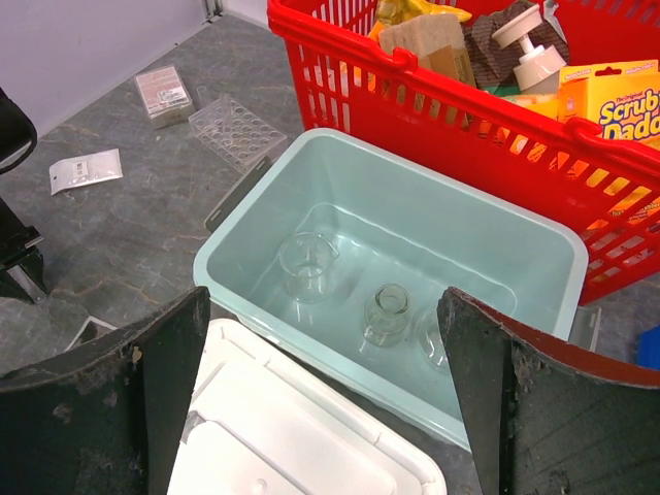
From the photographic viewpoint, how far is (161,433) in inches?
4.22

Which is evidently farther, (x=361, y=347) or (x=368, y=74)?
(x=361, y=347)

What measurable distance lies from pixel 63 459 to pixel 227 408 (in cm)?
36.5

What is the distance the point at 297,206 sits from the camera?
44.8 centimetres

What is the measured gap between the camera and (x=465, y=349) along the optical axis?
12.3 cm

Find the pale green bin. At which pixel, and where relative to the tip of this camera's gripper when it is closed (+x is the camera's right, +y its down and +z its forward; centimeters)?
(536, 242), offset (19.6, -2.3, 22.5)

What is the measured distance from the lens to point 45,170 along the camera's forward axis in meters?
0.576

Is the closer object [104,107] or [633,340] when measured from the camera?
[633,340]

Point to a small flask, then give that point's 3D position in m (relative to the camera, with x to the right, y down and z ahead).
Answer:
[387, 311], at (0.056, 0.059, 0.381)

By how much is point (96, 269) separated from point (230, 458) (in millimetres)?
282

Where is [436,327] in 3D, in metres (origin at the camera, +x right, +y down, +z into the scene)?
(0.106, 0.077, 0.396)

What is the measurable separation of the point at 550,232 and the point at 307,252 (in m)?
0.257

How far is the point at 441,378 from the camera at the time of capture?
0.424 m

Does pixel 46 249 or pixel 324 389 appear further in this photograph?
pixel 46 249

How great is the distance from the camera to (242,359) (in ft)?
1.409

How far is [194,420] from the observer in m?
0.400

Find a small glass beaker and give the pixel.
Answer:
(306,265)

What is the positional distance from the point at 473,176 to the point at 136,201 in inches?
17.01

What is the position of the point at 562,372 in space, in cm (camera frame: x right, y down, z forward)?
(4.3, 2.3, 7.4)

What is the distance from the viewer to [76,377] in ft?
0.242
